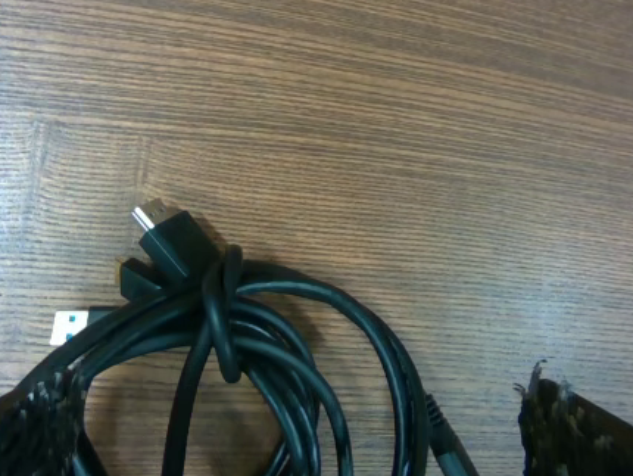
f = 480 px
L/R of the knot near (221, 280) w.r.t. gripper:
left
